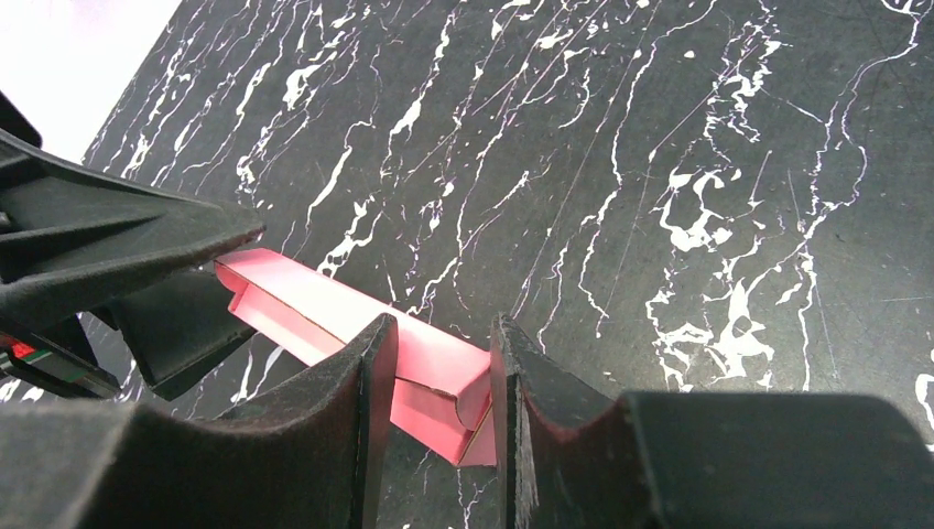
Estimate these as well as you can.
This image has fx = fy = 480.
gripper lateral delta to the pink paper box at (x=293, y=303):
2.2 inches left
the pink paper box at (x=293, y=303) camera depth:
6.9 inches
